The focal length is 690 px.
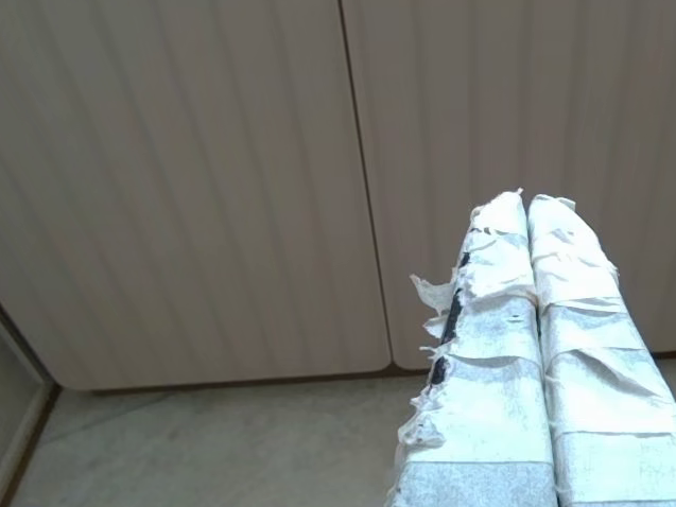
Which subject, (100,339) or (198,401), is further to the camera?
(198,401)

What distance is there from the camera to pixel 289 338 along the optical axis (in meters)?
0.869

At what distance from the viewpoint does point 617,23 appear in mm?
559

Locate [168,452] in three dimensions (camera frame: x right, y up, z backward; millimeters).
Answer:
(-211, -255, -926)

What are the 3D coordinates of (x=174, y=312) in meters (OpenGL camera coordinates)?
(-0.185, -0.070, -0.850)

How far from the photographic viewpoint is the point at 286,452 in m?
0.894

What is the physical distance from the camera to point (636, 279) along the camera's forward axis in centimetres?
76.2

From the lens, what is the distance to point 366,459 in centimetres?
86.5

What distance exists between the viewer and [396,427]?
891 mm

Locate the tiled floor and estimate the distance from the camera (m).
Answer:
[213, 497], 0.866 m

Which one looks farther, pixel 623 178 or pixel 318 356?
pixel 318 356

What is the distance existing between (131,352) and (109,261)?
0.515 ft

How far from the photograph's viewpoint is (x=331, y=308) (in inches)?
32.59

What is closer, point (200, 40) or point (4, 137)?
point (200, 40)

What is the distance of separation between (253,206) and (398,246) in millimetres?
157

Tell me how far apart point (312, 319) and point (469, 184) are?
270 mm

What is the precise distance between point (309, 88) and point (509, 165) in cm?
20.7

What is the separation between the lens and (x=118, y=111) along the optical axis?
0.663 meters
